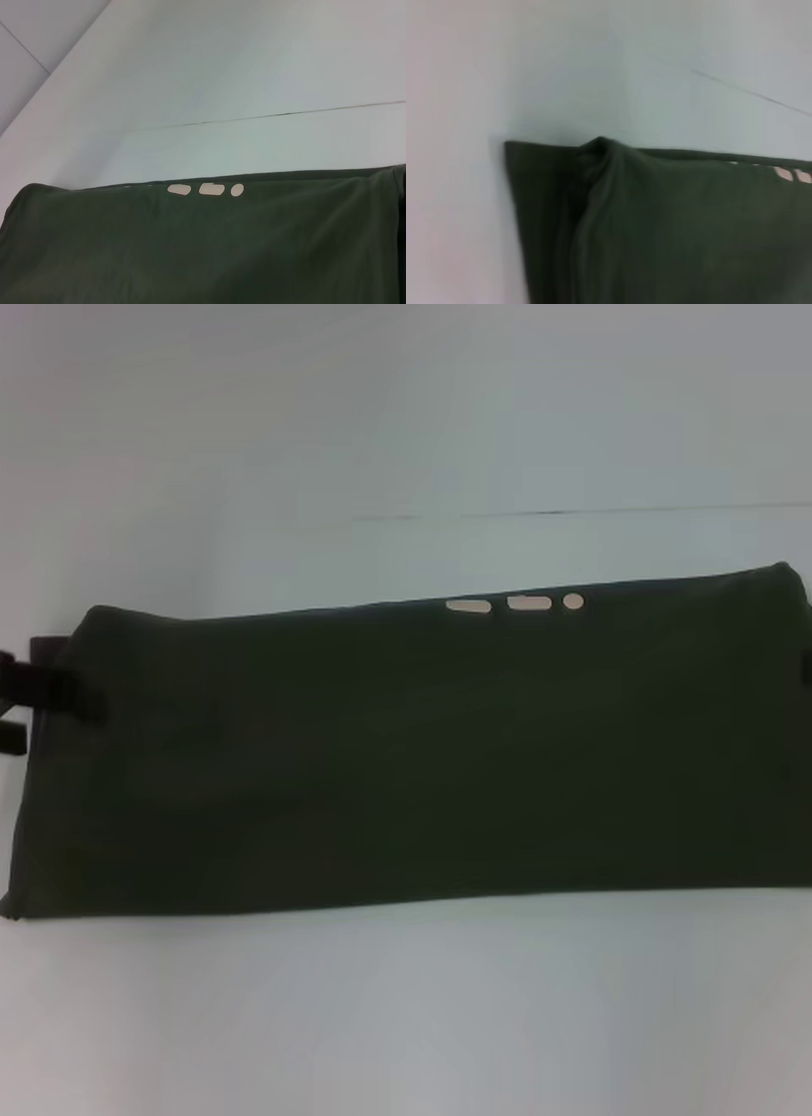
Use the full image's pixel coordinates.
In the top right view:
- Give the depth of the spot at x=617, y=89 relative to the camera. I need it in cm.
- Depth: 33.4 cm.
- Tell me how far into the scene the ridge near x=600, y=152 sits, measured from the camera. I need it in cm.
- About 25.3 cm from the camera.
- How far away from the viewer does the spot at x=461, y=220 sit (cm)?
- I'd say 21.8 cm.
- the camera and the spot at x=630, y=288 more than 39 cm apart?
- no
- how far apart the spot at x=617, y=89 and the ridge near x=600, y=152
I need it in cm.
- It's about 9.9 cm.
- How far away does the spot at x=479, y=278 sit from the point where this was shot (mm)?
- Depth: 211 mm.
